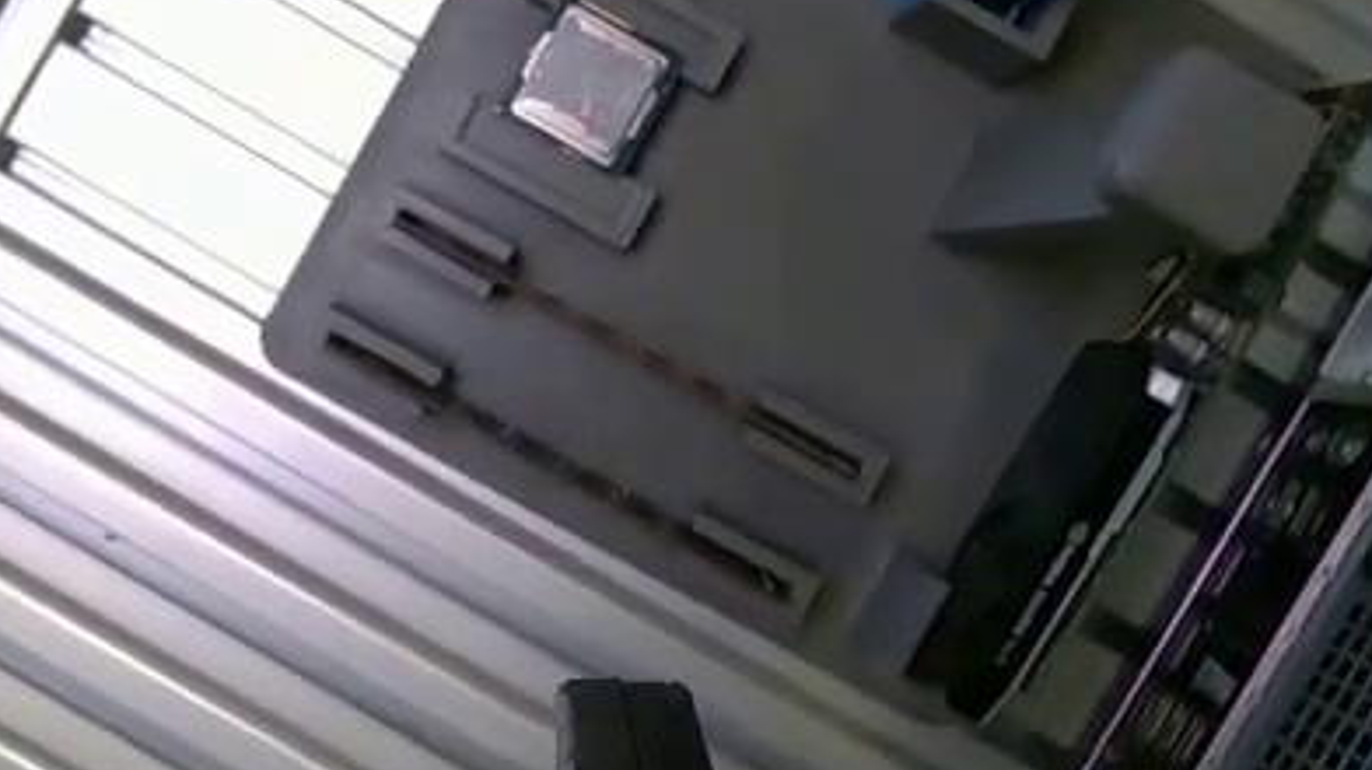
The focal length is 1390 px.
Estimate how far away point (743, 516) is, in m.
0.370
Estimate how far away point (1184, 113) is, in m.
0.235
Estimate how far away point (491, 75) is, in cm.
36.6
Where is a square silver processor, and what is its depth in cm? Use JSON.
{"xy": [589, 89], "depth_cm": 35.8}
